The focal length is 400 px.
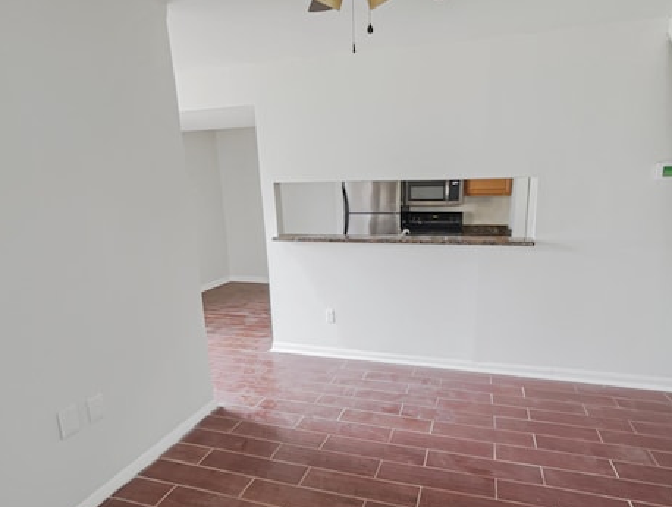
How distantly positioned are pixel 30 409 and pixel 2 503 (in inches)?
13.1

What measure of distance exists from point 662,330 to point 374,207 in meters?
2.35

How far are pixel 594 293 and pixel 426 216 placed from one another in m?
1.60

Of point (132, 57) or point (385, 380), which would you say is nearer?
point (132, 57)

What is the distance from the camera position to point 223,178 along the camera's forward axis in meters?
6.25

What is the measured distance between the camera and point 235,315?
4775mm

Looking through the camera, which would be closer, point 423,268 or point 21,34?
point 21,34

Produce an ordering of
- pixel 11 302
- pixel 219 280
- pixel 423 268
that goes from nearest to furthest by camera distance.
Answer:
pixel 11 302, pixel 423 268, pixel 219 280

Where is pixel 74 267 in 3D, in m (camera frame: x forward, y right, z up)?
(1.80, -1.09, -0.07)

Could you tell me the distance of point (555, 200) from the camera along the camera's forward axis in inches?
106

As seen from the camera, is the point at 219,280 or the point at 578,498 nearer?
the point at 578,498

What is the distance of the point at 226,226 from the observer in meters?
6.38

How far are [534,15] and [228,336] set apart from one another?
141 inches

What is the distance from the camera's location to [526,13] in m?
2.34

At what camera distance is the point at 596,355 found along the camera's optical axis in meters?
2.71

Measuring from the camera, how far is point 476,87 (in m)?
2.77

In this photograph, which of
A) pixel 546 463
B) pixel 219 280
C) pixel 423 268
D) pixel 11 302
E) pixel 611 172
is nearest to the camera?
pixel 11 302

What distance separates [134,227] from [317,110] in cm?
168

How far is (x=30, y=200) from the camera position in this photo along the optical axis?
165cm

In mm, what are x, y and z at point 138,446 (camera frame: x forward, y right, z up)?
(2101, -1011, -1007)

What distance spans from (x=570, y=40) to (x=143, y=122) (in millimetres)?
2537

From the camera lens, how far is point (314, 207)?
3550 mm

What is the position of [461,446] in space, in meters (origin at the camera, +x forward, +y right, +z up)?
(2.10, 0.71, -1.08)
